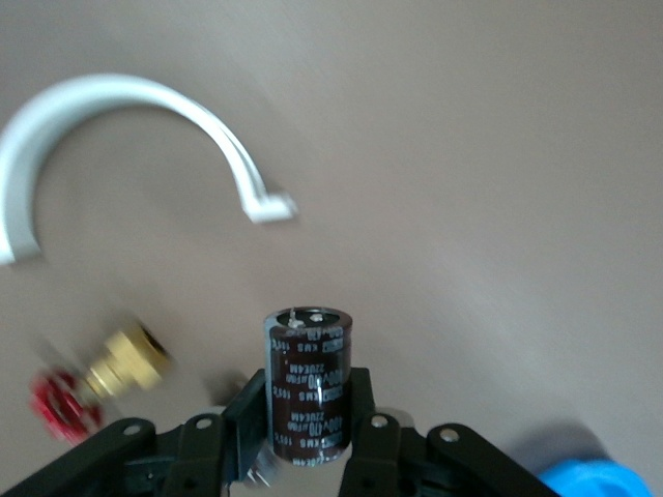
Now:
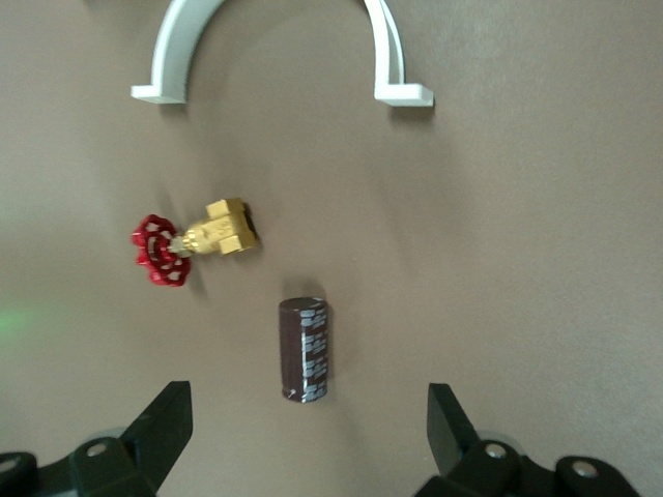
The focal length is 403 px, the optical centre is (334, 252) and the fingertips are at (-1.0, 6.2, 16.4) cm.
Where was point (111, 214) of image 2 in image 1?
out of view
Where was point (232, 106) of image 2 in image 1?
[97, 241]
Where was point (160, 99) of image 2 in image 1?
[12, 258]
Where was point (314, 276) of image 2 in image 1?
[230, 366]
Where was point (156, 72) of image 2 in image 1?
[2, 233]
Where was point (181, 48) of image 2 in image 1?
[20, 200]
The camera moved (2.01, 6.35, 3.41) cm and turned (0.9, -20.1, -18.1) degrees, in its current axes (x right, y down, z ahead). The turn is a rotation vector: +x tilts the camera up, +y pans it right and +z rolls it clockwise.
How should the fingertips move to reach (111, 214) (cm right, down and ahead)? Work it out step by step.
In image 1: out of view, so can't triangulate
Depth ≈ 32.6 cm
Right of the camera ≈ -18.3 cm
Down from the camera ≈ -3.1 cm
From the fingertips = (right, down, depth) − fingertips = (-18.3, -3.1, 32.6) − (-1.0, 6.2, 16.4) = (-17.3, -9.3, 16.2) cm
Would closing now pinch that exact spot? no
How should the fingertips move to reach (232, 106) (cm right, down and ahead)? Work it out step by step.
In image 1: (97, 241)
Lens distortion: small
Corrected for the turn = (97, 241) rotated by (-0.9, 20.1, 18.1) degrees = (270, 205)
Parallax in y = 205 − 106 = 99 px
Pixels from centre = 205 − 252 = -47 px
Depth = (focal length × move down − pixels from centre × move ahead) ÷ parallax = (403 × 6.35 − (-47) × 3.41) ÷ 99 = (2559.05 − (-160.27)) ÷ 99 = 2719.32 ÷ 99 = 27.5 cm
Right of the camera = (x − centre x) × depth ÷ focal length = (232 − 334) × 27.5 ÷ 403 = -7.0 cm
Down from the camera = (y − centre y) × depth ÷ focal length = (106 − 252) × 27.5 ÷ 403 = -10.0 cm
From the fingertips = (right, down, depth) − fingertips = (-7.0, -10.0, 27.5) − (-1.0, 6.2, 16.4) = (-6.0, -16.2, 11.1) cm
Would closing now pinch that exact spot? no
